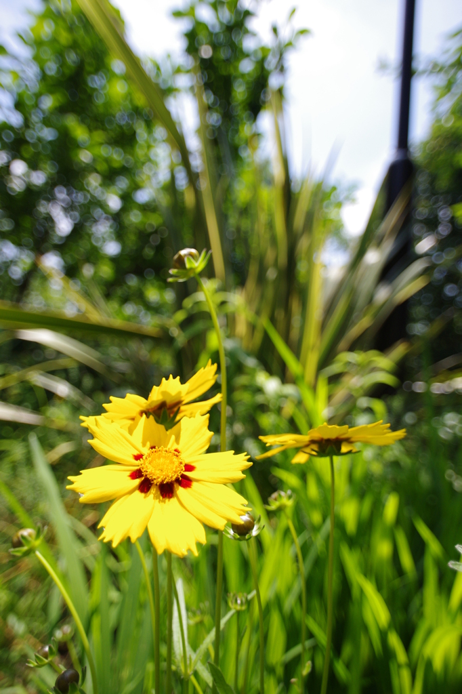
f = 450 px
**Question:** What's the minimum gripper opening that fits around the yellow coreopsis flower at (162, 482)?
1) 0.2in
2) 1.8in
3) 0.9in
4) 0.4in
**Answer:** 2

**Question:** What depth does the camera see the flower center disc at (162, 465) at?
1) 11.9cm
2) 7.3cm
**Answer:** 1

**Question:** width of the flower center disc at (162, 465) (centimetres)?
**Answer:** 1.2cm

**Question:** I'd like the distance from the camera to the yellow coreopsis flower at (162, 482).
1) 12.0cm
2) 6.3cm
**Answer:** 1

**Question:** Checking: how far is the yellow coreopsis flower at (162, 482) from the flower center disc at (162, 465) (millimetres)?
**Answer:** 5mm

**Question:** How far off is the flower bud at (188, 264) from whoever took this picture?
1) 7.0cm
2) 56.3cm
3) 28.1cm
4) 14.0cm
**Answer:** 4

